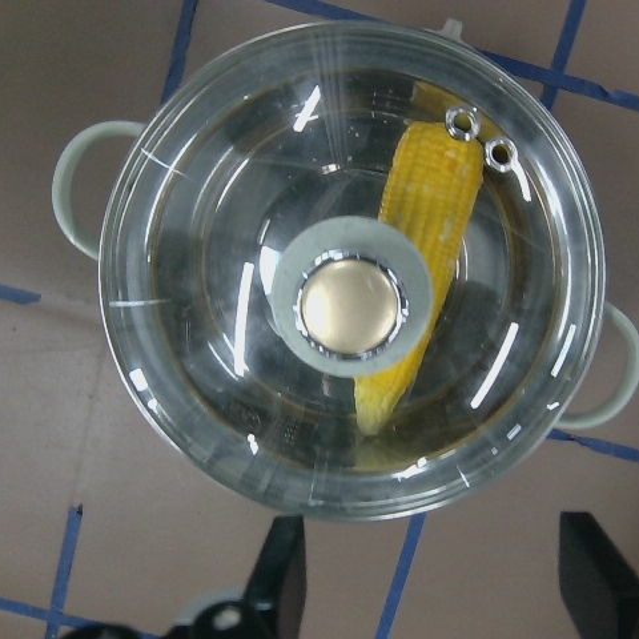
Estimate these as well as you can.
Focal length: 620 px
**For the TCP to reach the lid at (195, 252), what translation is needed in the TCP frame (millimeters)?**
Move the gripper 116 millimetres to the left, 74 millimetres up and 187 millimetres forward.

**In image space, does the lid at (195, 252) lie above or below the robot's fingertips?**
In the photo, the lid at (195, 252) is above the robot's fingertips.

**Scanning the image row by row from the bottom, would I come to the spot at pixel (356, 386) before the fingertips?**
No.

